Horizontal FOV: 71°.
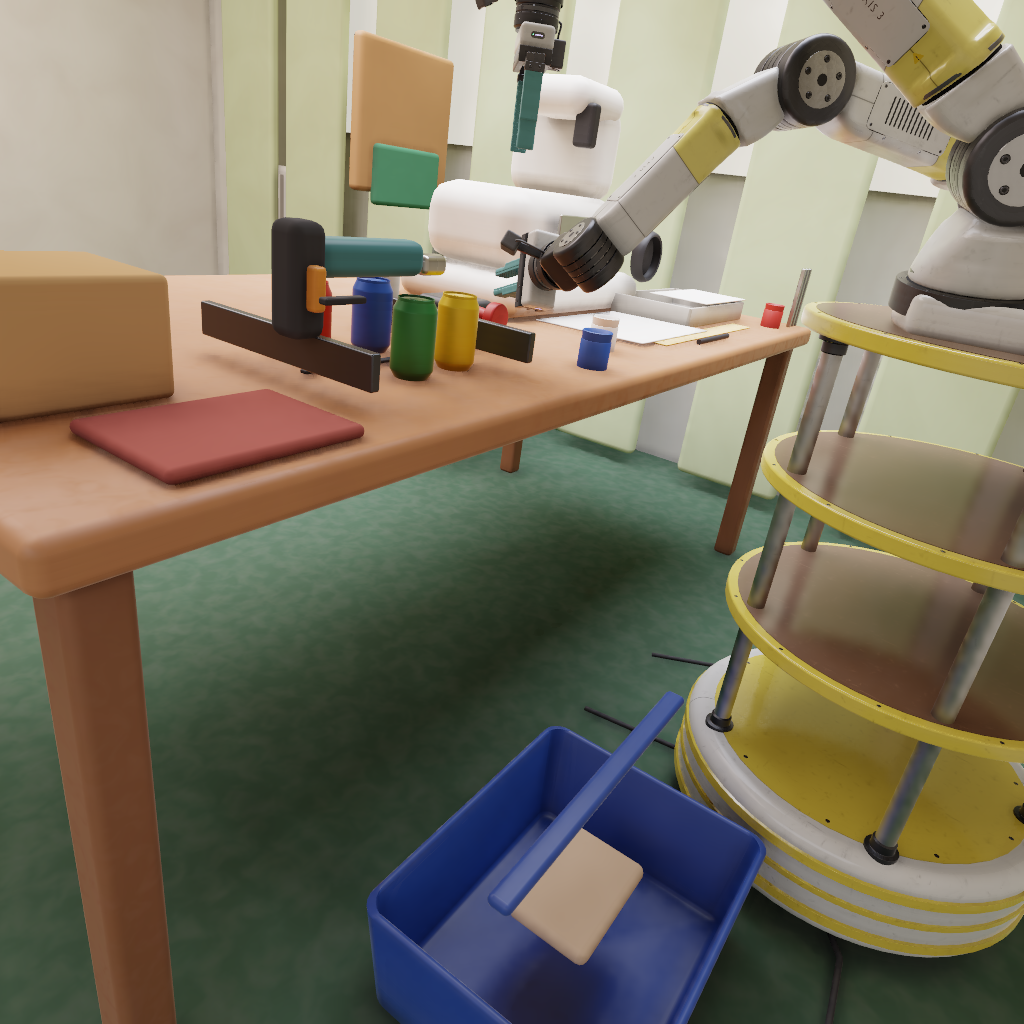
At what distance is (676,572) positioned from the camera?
86.70 inches

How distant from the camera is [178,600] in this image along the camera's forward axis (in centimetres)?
172.7

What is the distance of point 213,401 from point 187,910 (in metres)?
0.758

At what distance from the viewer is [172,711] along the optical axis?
138.9 cm

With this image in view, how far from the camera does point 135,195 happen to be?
4.070 metres

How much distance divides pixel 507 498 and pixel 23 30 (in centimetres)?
331.6

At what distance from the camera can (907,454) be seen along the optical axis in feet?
4.029

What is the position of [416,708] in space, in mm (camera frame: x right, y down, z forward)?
(-197, 405, 1487)

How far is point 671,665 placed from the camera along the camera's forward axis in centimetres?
174.7

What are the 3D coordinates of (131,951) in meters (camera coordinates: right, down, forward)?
(-0.381, 0.440, 0.721)

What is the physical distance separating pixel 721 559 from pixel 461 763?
50.27 inches

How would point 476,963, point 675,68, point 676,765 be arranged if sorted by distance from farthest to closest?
1. point 675,68
2. point 676,765
3. point 476,963

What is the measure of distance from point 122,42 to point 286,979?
450.7 centimetres

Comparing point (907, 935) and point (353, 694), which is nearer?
point (907, 935)

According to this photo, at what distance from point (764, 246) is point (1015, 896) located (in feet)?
6.813

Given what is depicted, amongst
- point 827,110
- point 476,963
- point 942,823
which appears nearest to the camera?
point 827,110

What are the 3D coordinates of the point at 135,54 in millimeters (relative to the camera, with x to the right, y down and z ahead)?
(-2002, -2432, 3833)

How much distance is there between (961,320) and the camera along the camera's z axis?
0.841 meters

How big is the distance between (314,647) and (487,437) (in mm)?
942

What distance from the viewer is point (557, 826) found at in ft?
2.693

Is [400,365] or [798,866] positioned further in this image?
[798,866]

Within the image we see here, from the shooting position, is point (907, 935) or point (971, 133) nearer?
point (971, 133)

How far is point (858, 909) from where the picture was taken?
3.405 ft
